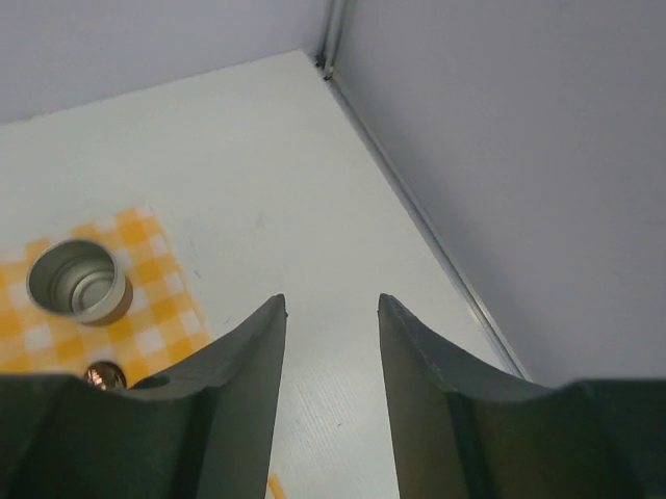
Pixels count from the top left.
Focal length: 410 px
Let me check the distance from pixel 206,319 to pixel 445,140. In inches, please. Format: JSON
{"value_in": 14.6}
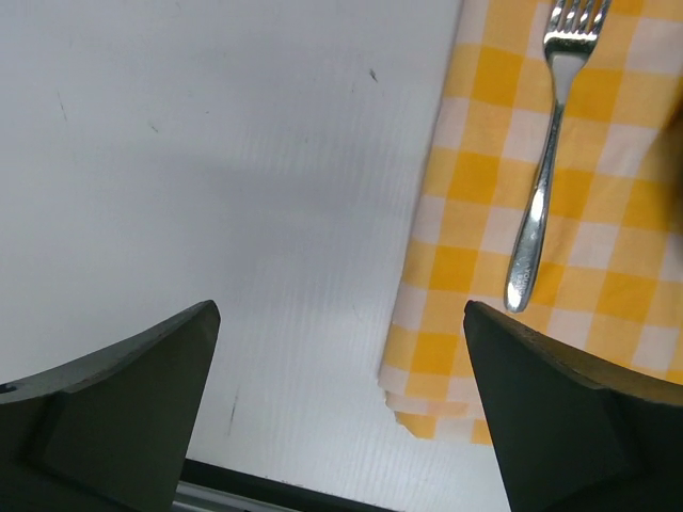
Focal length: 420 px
Let me check the distance from pixel 216,226 to pixel 496,60. In inches, please. Format: JSON
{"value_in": 6.9}
